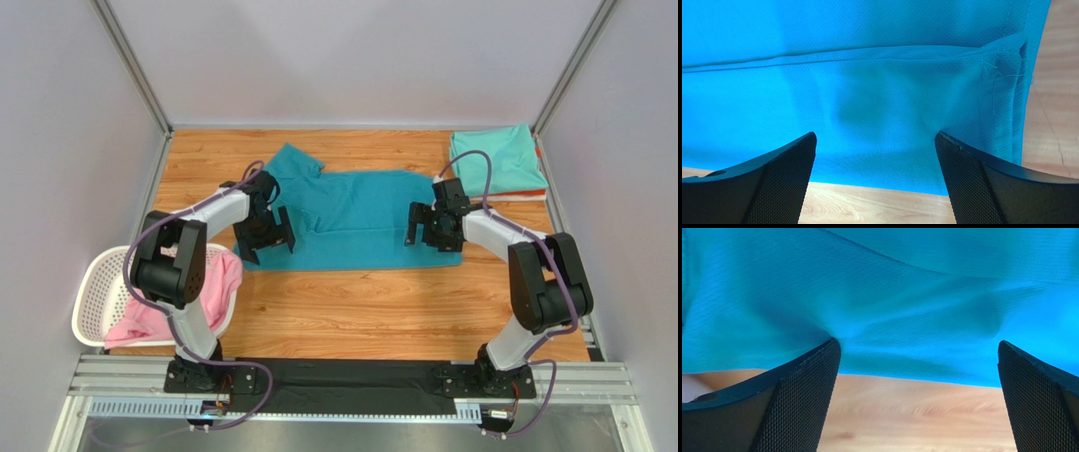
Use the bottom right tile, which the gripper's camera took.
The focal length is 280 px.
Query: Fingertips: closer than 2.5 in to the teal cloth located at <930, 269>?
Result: yes
